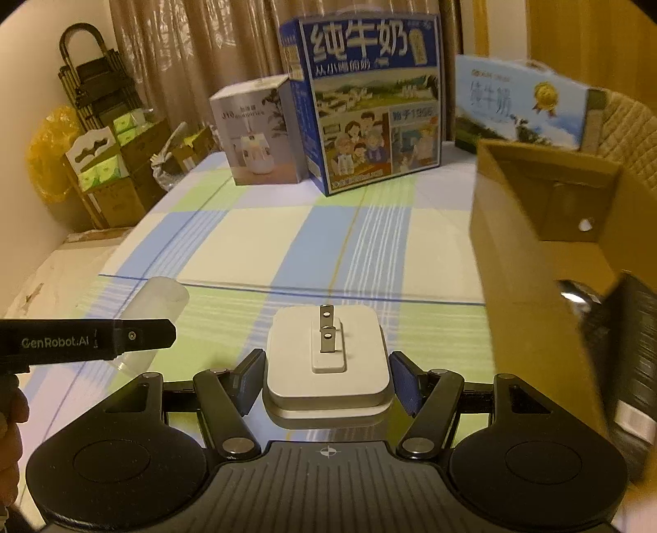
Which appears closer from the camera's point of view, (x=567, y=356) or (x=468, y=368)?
(x=567, y=356)

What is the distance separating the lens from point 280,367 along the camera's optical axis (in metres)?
0.12

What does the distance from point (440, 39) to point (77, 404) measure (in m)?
0.70

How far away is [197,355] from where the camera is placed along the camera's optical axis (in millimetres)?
292

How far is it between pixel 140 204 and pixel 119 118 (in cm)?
53.8

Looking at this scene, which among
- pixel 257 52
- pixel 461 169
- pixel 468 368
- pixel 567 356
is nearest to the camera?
pixel 567 356

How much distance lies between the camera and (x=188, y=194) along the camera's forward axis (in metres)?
0.57

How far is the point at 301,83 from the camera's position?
35.9 centimetres

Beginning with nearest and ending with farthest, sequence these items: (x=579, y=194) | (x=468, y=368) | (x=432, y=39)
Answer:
(x=468, y=368) → (x=579, y=194) → (x=432, y=39)

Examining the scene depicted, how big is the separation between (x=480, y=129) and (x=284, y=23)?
1.301 ft

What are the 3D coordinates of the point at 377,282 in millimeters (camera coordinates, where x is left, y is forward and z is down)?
(-54, 330, -2)

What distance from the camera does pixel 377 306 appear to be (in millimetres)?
307

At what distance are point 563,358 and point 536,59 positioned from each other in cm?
64.8

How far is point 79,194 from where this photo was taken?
1.04 meters

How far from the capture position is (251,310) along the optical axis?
32.6 centimetres

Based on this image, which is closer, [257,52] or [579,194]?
[579,194]

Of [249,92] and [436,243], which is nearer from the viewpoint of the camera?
[436,243]

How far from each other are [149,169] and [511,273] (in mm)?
1336

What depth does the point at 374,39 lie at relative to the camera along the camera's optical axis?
0.32 m

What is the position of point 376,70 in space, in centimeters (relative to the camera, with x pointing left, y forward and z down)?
(-6.9, 35.2, -30.0)

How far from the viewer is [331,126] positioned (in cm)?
39.4

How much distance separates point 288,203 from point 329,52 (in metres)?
0.24

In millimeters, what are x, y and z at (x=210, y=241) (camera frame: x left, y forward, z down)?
(176, 434, -63)
